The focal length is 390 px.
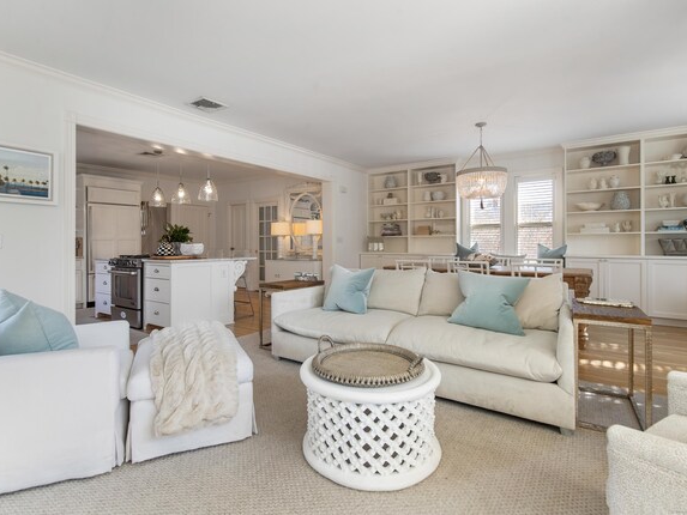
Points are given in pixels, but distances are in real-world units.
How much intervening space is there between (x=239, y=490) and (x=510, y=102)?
3.98 meters

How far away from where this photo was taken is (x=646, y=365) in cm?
200

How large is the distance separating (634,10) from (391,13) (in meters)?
1.47

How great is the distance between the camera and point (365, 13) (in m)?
2.39

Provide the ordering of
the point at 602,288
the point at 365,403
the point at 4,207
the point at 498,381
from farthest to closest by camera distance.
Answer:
the point at 602,288 → the point at 4,207 → the point at 498,381 → the point at 365,403

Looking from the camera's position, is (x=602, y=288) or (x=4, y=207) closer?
(x=4, y=207)

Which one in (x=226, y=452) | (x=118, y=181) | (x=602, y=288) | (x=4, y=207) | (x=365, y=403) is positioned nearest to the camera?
(x=365, y=403)

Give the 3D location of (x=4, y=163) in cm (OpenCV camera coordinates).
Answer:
(-253, -70, 281)

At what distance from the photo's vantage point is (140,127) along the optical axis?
12.1ft

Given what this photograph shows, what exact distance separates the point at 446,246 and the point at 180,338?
5362 mm

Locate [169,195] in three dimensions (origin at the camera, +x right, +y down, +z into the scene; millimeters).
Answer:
(-3594, -1276, 7903)

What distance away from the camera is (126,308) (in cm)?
481

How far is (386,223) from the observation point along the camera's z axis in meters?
7.29

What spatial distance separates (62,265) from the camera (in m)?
3.14

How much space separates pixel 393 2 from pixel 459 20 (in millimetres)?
480

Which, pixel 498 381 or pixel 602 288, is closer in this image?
pixel 498 381

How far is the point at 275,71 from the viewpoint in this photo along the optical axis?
3146mm

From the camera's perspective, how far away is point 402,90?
356 cm

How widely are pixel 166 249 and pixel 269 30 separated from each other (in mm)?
3061

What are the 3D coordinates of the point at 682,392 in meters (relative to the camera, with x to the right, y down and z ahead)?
(1.23, 0.49, 1.45)

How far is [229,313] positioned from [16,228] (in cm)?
243

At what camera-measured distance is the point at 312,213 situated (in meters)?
7.73

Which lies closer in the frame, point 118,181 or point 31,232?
point 31,232
